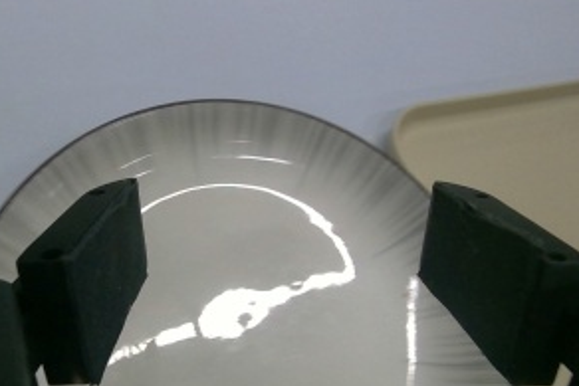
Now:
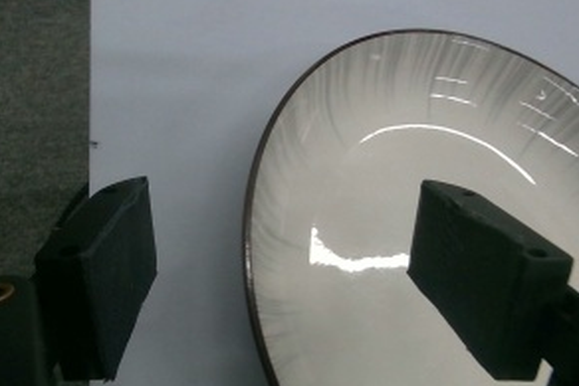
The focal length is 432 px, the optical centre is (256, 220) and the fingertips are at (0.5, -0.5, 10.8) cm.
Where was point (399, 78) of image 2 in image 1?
[155, 149]
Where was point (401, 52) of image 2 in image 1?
[145, 129]
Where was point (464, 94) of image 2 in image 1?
[228, 150]
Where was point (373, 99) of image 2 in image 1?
[134, 175]
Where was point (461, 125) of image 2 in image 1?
[233, 178]
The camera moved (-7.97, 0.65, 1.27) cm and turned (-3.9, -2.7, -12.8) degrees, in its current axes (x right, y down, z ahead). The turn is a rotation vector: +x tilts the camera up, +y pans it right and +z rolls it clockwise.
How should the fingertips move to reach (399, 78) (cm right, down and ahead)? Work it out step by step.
In image 1: (155, 149)
Lens distortion: small
With the camera's turn undone = (155, 149) rotated by (3.9, 2.7, 12.8) degrees = (196, 101)
Disparity in x = 196 - 399 = -203 px
Pixels from centre = 196 - 256 = -60 px
Depth = (focal length × move right - pixels from centre × move ahead) / disparity = (432 × (-7.97) - (-60) × 1.27) / (-203) = (-3443.04 - (-76.2)) / (-203) = -3366.84 / (-203) = 16.6 cm
Right of the camera = (x - centre x) × depth / focal length = (399 - 256) × 16.6 / 432 = 5.5 cm
Down from the camera = (y - centre y) × depth / focal length = (78 - 220) × 16.6 / 432 = -5.5 cm
Offset = (right, down, depth) - fingertips = (5.5, -5.5, 16.6) - (0.5, -0.5, 10.8) = (5.0, -5.0, 5.8) cm
Between the fingers? no
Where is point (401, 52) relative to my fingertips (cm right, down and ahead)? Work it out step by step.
In image 1: (145, 129)
Lens distortion: small
With the camera's turn undone = (145, 129) rotated by (3.9, 2.7, 12.8) degrees = (191, 79)
Disparity in x = 191 - 401 = -210 px
Pixels from centre = 191 - 256 = -65 px
Depth = (focal length × move right - pixels from centre × move ahead) / disparity = (432 × (-7.97) - (-65) × 1.27) / (-210) = (-3443.04 - (-82.55)) / (-210) = -3360.49 / (-210) = 16.0 cm
Right of the camera = (x - centre x) × depth / focal length = (401 - 256) × 16.0 / 432 = 5.4 cm
Down from the camera = (y - centre y) × depth / focal length = (52 - 220) × 16.0 / 432 = -6.2 cm
Offset = (right, down, depth) - fingertips = (5.4, -6.2, 16.0) - (0.5, -0.5, 10.8) = (4.9, -5.7, 5.2) cm
Between the fingers? no
